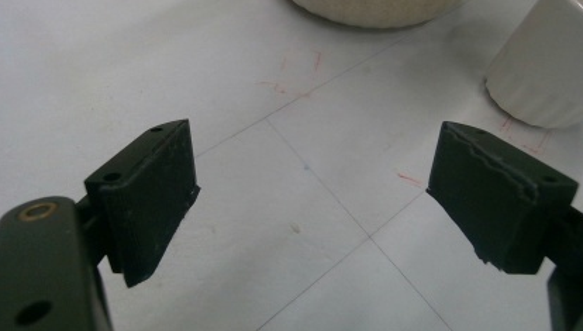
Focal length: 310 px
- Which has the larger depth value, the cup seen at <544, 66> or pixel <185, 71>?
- Comparing pixel <185, 71> and the cup seen at <544, 66>, the more distant object is pixel <185, 71>.
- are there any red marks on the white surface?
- Yes, there are several small red marks on it.
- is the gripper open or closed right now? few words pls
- Open, jaws apart
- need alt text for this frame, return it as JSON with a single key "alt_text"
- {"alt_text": "Wrist camera view of two dark gripper jaws above a white surface with pencil lines and red marks, with two pale objects partly visible at the top and right edges."}
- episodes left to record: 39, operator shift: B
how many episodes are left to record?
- There are 39 episodes left to record.
